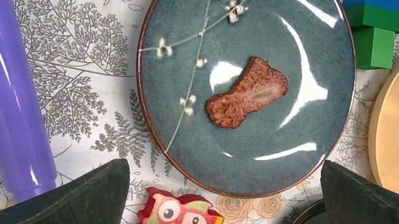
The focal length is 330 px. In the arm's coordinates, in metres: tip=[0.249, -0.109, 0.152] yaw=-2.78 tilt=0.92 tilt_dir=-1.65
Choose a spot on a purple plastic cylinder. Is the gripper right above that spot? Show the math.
Purple plastic cylinder: at (3, 68)
Where the gripper would land: (156, 143)
Gap right in the picture ≈ -0.091 m
Gap up in the picture ≈ 0.050 m
Picture right, in the arm's axes = (cos(yaw), sin(yaw)) = (cos(-2.78), sin(-2.78)) = (-0.935, -0.354)
Picture up, in the arm's axes = (-sin(yaw), cos(yaw)) = (0.354, -0.935)
Move = gap right · picture right + gap up · picture up = -0.091 · (-0.935, -0.354) + 0.050 · (0.354, -0.935) = (0.103, -0.015) m
Goal = tip + move = (0.249, -0.109) + (0.103, -0.015) = (0.352, -0.124) m
Distance to move = √(0.103² + (-0.015)²) = 0.104 m
Lined up (within 0.02 m)? 0.104 ≥ 0.02, so no
